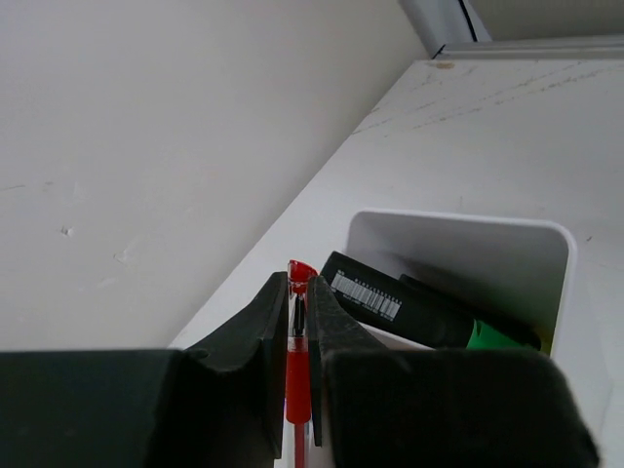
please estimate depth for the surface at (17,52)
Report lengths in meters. From the lens, the surface at (17,52) is about 0.33 m away.
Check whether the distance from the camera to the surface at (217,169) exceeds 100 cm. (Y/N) N
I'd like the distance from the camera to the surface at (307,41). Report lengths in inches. The camera sees the surface at (307,41) at a depth of 17 in.
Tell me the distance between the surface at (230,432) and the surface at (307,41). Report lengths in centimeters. distance from the surface at (230,432) to the surface at (307,41) is roughly 46 cm
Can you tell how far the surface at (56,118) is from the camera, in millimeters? The depth of the surface at (56,118) is 356 mm.
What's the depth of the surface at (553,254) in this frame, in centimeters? Relative to the camera, the surface at (553,254) sits at a depth of 13 cm.
